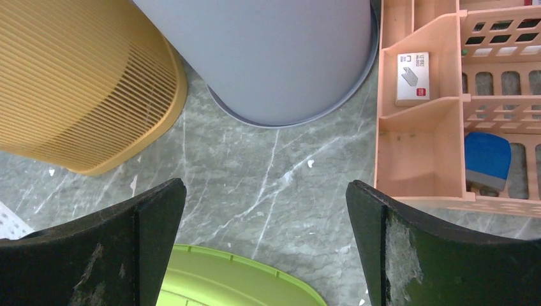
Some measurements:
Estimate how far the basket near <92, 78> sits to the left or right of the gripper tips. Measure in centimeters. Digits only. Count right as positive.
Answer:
-19.5
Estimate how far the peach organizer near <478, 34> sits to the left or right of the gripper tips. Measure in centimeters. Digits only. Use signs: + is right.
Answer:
19.6
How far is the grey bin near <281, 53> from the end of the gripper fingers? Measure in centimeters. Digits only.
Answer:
13.7
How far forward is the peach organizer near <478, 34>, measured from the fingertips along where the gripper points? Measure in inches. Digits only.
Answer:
6.6
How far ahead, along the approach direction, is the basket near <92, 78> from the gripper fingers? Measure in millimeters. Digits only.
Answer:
173
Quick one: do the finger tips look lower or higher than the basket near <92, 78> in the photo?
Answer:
lower
